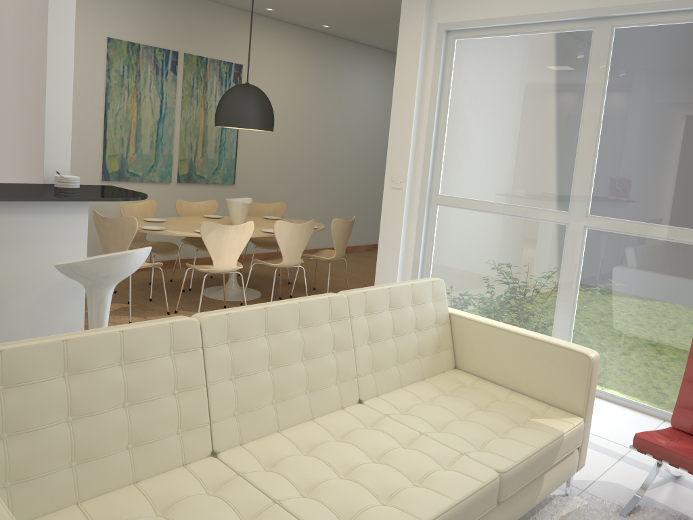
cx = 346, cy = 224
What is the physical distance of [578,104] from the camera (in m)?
4.32

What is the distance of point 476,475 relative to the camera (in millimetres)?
2198

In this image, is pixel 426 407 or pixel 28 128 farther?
pixel 28 128

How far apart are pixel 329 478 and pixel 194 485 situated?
46 cm

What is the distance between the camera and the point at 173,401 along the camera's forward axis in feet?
6.82

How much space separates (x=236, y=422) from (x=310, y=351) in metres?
0.45

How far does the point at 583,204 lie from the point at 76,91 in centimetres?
497

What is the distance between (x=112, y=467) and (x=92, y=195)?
179 cm

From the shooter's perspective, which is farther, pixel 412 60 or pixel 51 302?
pixel 412 60

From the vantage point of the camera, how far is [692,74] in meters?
3.81

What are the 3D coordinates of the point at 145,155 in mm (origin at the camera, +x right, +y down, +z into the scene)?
(-2260, -779, 6749)

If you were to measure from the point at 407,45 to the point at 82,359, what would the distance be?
407 cm

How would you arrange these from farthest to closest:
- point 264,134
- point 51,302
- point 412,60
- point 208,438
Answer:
1. point 264,134
2. point 412,60
3. point 51,302
4. point 208,438

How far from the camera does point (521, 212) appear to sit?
463 cm

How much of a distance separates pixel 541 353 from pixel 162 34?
5544 millimetres

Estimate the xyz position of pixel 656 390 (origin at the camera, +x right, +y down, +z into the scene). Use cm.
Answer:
(207, 111, 401)

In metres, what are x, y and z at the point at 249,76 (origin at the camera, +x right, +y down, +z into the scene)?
(-1.24, -1.88, 7.62)

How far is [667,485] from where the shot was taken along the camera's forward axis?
3125mm

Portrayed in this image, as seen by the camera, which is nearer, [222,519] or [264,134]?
[222,519]

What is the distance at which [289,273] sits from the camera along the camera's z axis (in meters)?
7.49

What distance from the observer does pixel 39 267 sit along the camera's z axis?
3.12 m

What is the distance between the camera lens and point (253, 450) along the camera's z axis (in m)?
2.22

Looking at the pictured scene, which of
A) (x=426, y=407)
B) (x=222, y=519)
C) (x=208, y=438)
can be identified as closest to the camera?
(x=222, y=519)
